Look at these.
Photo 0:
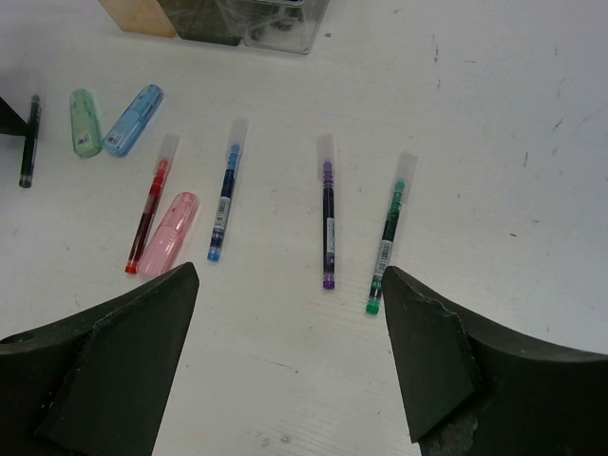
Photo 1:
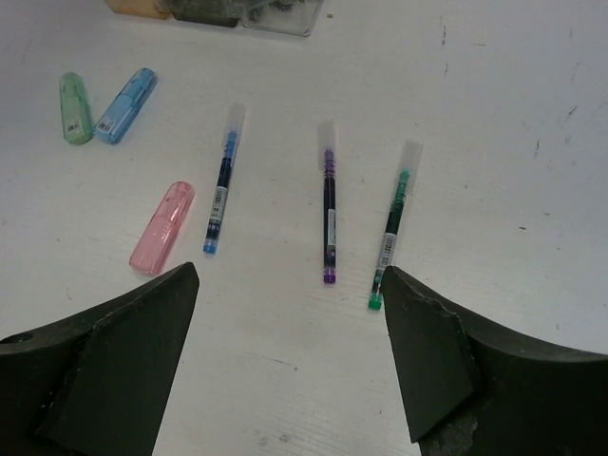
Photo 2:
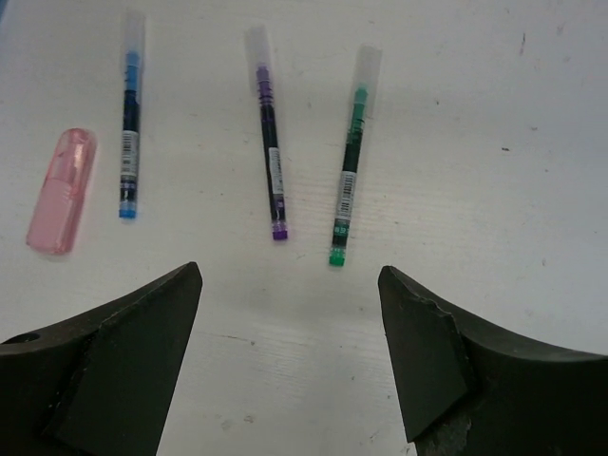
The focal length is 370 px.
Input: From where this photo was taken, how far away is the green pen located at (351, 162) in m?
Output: 0.232 m
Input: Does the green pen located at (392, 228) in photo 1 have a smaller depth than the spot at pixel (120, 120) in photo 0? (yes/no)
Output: yes
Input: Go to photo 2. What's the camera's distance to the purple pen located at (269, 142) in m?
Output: 0.236 m
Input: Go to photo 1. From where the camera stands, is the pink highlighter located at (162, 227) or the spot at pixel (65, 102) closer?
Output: the pink highlighter located at (162, 227)
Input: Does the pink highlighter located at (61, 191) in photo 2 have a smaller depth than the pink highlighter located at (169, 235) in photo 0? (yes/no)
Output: yes
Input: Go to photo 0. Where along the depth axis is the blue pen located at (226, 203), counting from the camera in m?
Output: 0.335 m
